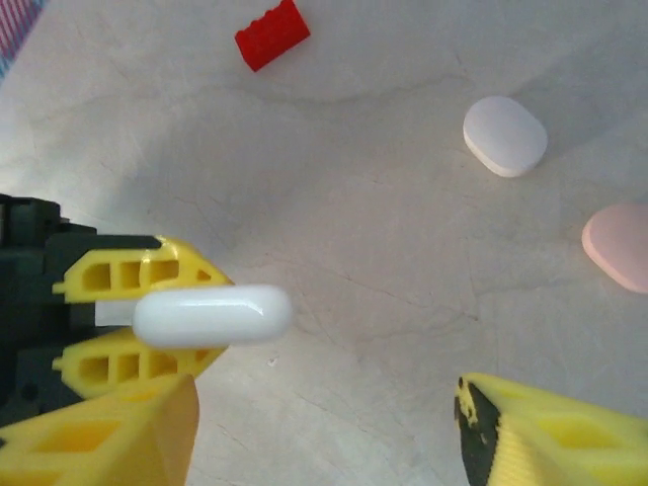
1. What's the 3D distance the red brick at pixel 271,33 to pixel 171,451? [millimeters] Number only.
358
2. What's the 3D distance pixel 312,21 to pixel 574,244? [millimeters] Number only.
290
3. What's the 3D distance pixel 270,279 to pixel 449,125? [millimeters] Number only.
189
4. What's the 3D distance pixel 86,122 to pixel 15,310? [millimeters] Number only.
372
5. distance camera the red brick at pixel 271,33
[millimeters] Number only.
354
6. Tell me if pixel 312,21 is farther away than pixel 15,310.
Yes.
